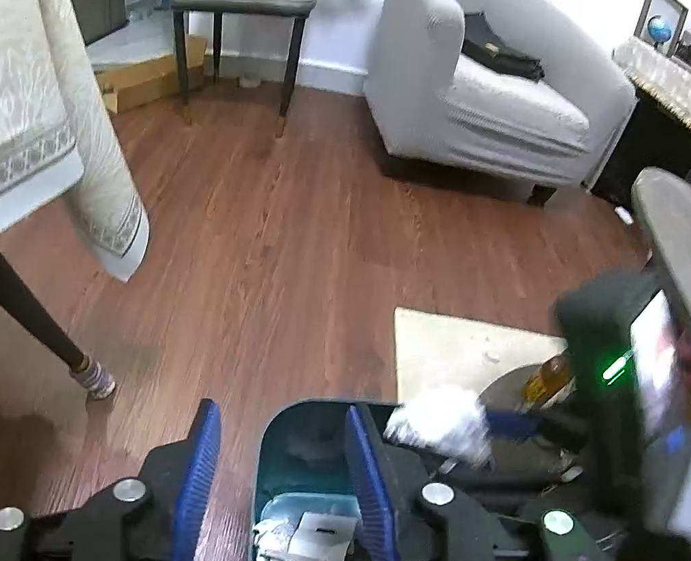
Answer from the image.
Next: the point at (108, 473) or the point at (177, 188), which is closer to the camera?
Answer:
The point at (108, 473), by the look of it.
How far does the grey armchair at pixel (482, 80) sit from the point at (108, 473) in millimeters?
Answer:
Looks like 1146 millimetres.
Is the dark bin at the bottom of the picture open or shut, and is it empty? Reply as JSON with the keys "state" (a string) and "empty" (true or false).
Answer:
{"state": "open", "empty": false}
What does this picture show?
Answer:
A robot's wrist camera looks past blue-padded gripper fingers at a room with a wooden floor, an armchair, a chair, a draped cloth and an open bin, while another arm holds something white and crumpled.
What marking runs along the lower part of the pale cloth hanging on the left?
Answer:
It has a decorative patterned band above a plain white edge.
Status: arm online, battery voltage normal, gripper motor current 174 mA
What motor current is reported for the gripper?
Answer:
174 mA
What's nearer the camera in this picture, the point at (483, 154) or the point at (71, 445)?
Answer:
Should be the point at (71, 445).
